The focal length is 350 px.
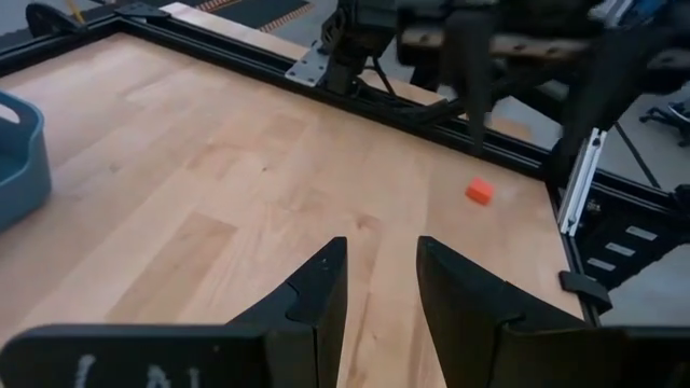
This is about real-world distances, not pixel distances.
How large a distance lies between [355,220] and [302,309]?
32.7cm

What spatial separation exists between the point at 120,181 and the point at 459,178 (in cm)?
41.6

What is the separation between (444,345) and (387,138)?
1.506 feet

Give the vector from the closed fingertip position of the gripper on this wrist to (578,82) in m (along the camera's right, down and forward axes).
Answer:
(0.123, -0.085, 0.090)

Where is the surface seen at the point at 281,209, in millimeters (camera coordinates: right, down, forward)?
(-71, 13, 375)

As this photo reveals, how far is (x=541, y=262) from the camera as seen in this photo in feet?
1.36

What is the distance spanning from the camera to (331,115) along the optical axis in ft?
1.75

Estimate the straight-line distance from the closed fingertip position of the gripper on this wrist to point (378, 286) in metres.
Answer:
0.24

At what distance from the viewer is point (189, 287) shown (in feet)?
0.95

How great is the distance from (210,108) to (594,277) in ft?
2.29

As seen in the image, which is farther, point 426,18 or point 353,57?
point 353,57

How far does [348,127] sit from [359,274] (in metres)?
0.25

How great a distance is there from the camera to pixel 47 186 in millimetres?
303

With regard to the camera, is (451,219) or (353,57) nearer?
(451,219)

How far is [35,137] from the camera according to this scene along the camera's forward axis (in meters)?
0.27

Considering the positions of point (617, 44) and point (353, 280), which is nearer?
point (617, 44)

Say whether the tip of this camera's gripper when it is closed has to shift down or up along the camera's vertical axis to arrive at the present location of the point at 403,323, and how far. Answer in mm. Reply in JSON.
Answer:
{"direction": "down", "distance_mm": 95}

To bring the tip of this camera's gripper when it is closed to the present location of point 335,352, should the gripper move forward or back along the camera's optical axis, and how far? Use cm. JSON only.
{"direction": "back", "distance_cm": 2.9}

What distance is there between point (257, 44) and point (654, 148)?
12.051ft

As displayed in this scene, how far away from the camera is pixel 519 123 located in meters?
0.66

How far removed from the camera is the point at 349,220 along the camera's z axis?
387 millimetres

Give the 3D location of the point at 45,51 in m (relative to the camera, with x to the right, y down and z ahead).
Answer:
(-0.397, -0.192, 0.455)

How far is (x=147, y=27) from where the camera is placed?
21.87 inches

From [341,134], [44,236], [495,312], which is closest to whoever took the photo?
[495,312]

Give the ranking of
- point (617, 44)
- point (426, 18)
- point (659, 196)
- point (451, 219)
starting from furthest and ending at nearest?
point (659, 196), point (451, 219), point (426, 18), point (617, 44)

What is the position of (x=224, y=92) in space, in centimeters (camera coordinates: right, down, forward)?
(-17.9, -15.4, 50.8)

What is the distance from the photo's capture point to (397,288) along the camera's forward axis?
339 millimetres
